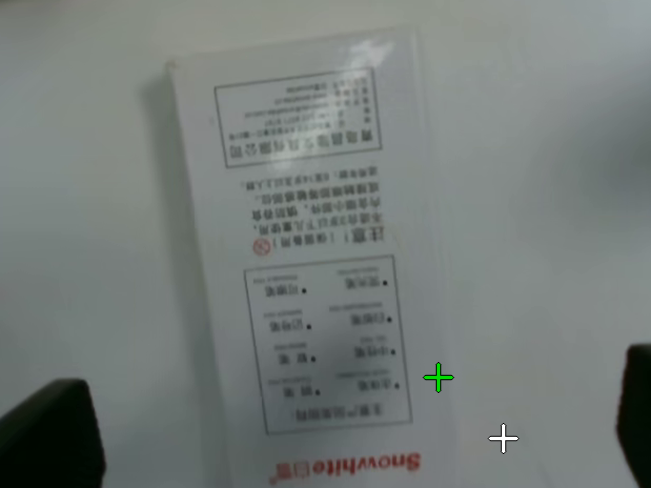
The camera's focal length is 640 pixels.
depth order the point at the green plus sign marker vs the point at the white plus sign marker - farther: the point at the white plus sign marker
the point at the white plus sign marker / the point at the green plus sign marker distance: 5.4 cm
